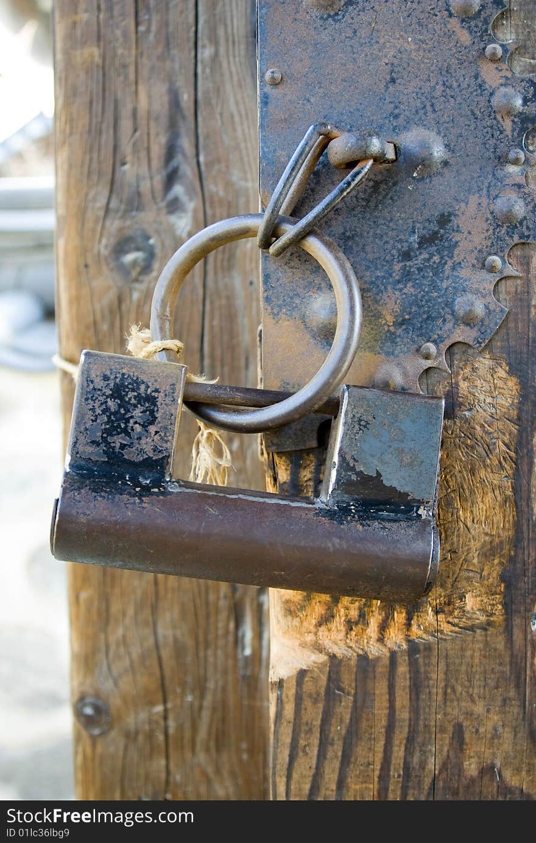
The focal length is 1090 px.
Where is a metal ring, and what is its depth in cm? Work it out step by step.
Position in the image: (339, 342)
Opposite edges: (194, 234), (329, 394)
Span in the image = sqrt((329 - 194)^2 + (394 - 234)^2) = 209 px
Real span: about 8.6 cm
Distance = focal length * real span / span in the image = 1090 * 8.6 / 209 = 44.9 cm
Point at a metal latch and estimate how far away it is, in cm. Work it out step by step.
Position in the image: (253, 523)
Opposite edges: (74, 422), (435, 483)
Span in the image = sqrt((435 - 74)^2 + (483 - 422)^2) = 366 px
Real span: about 15.0 cm
Distance = focal length * real span / span in the image = 1090 * 15.0 / 366 = 44.7 cm
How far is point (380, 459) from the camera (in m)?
0.448
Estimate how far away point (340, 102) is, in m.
0.471
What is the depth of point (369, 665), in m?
0.504
